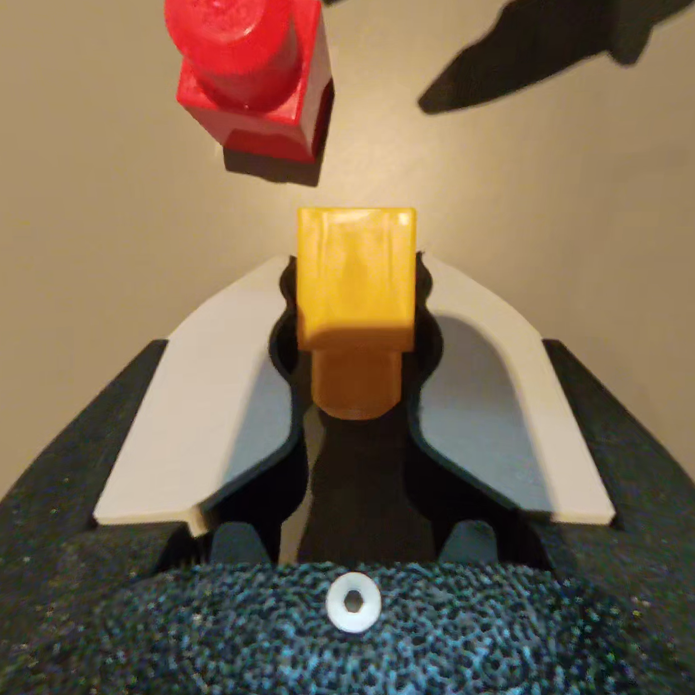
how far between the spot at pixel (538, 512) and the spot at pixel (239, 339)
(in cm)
6.3 cm

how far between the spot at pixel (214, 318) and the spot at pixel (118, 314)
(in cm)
7.2 cm

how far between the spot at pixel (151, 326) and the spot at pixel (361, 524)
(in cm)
9.8 cm

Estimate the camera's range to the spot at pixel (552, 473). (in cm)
7.1 cm

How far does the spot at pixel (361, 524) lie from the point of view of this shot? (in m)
0.160 m

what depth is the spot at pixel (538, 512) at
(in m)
0.066 m

